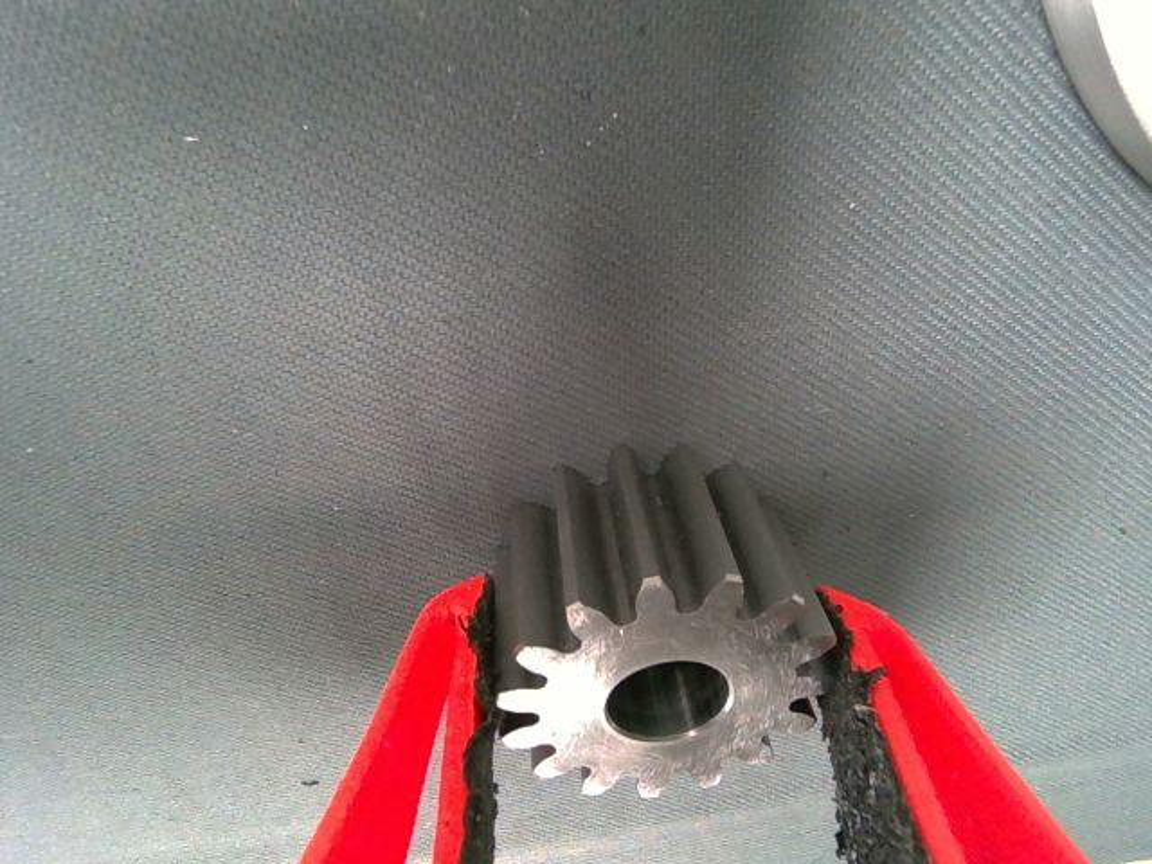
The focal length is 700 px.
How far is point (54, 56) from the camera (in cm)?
6.2
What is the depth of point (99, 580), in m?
0.10
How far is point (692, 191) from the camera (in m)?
0.07
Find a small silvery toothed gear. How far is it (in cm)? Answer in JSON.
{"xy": [666, 634], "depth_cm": 7.5}
